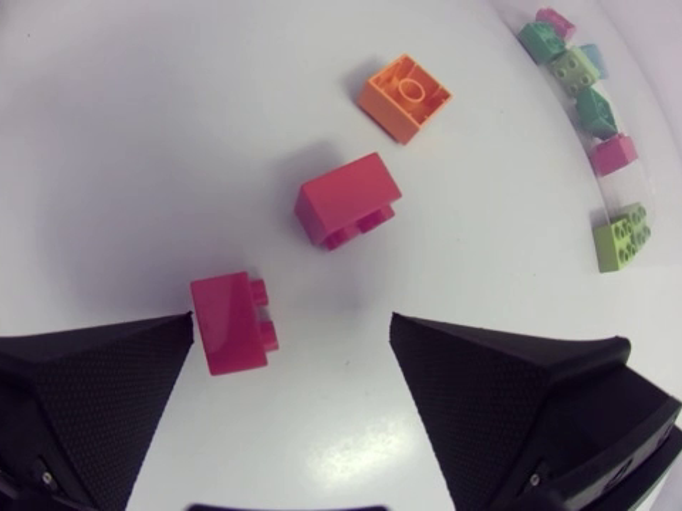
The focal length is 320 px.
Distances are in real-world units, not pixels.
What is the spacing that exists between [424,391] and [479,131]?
0.146 meters

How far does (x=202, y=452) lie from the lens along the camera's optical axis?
0.376 ft

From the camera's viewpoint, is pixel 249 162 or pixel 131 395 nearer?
pixel 131 395

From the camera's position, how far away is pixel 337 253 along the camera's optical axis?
0.138 metres

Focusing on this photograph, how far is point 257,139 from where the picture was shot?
13.6cm

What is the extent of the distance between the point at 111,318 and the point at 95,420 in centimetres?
8.6

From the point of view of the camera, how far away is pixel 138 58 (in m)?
0.126

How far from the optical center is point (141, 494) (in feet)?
0.339

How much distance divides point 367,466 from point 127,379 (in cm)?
11.9

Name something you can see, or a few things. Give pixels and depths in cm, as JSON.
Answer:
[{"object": "orange brick", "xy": [404, 97], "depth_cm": 13.1}]

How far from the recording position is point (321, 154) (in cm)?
14.2

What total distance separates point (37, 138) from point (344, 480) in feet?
0.787

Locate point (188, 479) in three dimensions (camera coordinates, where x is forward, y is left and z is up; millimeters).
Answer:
(111, 65, -106)

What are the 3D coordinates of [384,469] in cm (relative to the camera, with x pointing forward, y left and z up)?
(13.1, -2.5, -10.3)

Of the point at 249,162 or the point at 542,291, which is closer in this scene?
the point at 249,162

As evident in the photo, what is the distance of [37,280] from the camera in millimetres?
104

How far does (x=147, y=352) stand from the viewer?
6.7 centimetres

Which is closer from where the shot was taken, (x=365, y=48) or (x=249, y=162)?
(x=249, y=162)
